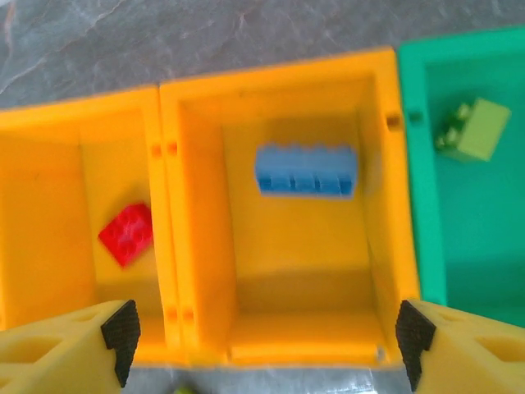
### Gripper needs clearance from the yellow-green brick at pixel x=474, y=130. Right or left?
Left.

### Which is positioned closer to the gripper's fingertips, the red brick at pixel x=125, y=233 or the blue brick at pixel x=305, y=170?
The blue brick.

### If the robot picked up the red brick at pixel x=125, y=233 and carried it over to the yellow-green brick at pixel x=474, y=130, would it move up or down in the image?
Up.

